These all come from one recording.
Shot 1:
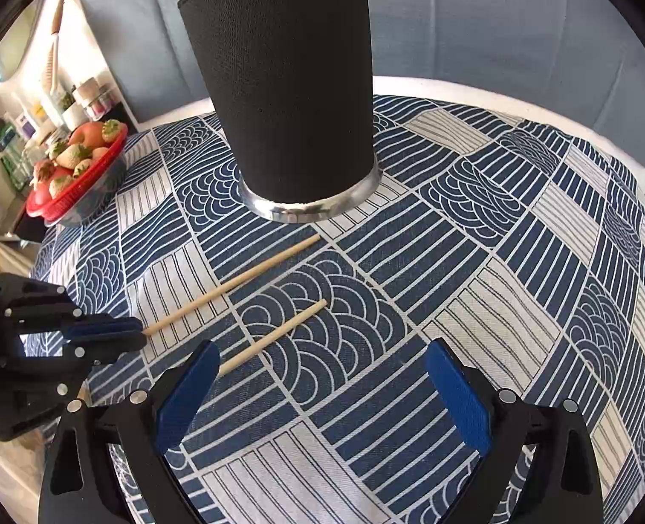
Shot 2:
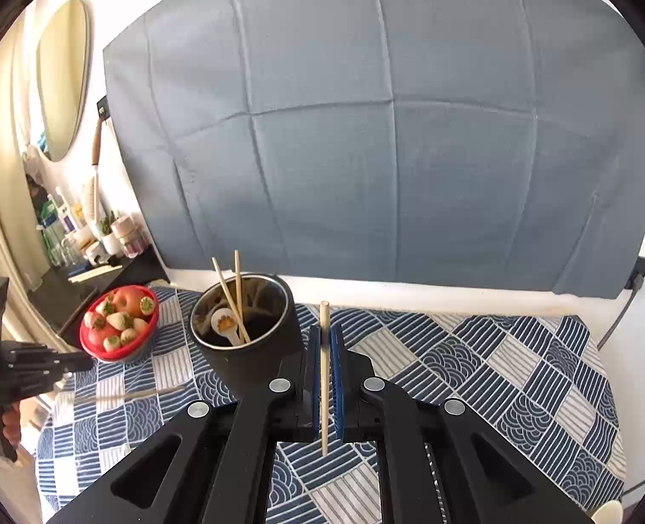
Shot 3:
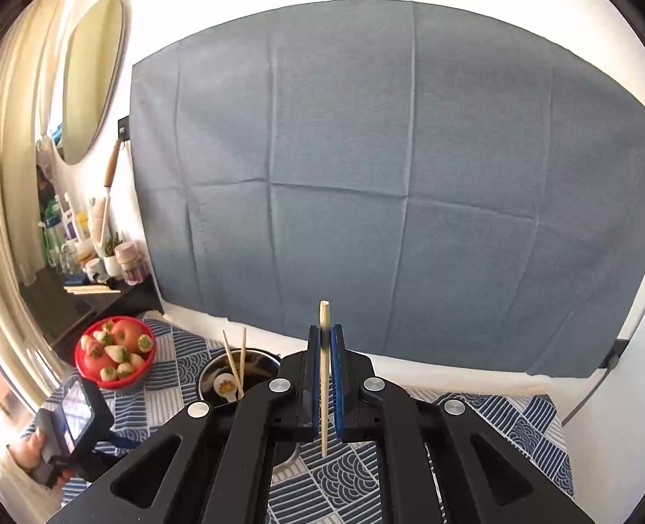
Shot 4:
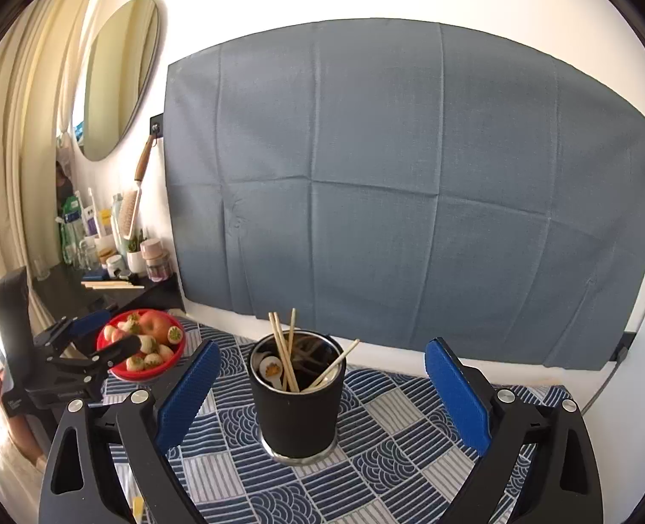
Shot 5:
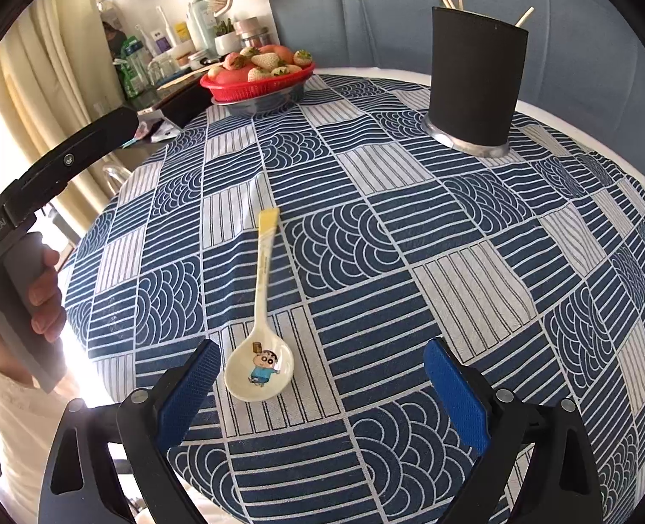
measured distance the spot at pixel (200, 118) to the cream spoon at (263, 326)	42.3 centimetres
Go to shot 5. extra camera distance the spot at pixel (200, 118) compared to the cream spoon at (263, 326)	23.4 centimetres
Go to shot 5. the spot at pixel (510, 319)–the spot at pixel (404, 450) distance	10.8 centimetres
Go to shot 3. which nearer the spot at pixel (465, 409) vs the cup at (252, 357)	The spot at pixel (465, 409)
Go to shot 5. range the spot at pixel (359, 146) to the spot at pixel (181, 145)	28.3 centimetres
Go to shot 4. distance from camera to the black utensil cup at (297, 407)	22.5 centimetres
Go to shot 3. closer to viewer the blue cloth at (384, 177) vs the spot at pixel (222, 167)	The blue cloth at (384, 177)
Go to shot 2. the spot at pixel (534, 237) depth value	32.6 centimetres
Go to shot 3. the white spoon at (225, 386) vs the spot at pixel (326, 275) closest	The white spoon at (225, 386)
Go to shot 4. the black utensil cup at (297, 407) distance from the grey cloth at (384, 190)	32.7 centimetres
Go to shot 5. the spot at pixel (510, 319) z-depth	13.9 centimetres
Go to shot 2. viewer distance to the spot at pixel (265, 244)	48.2 centimetres
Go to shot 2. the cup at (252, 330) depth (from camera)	29.3 centimetres
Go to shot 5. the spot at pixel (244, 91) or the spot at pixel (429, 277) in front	The spot at pixel (429, 277)
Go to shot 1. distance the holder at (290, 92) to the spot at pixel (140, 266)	17.4 centimetres
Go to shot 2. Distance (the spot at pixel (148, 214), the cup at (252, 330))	45.3 centimetres
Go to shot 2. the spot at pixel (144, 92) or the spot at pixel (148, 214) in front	The spot at pixel (144, 92)
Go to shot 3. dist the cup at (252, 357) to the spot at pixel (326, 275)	19.0 centimetres
